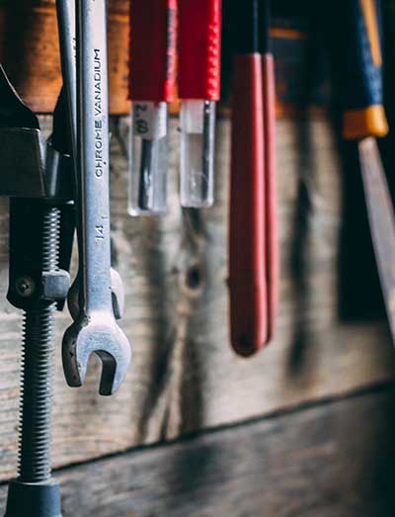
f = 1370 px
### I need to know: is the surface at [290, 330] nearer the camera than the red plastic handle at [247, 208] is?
No

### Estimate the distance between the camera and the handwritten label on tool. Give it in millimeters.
631

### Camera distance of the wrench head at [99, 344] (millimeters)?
572

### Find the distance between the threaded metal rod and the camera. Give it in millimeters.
588

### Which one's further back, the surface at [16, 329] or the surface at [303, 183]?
surface at [303, 183]

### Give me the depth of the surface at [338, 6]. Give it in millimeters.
753

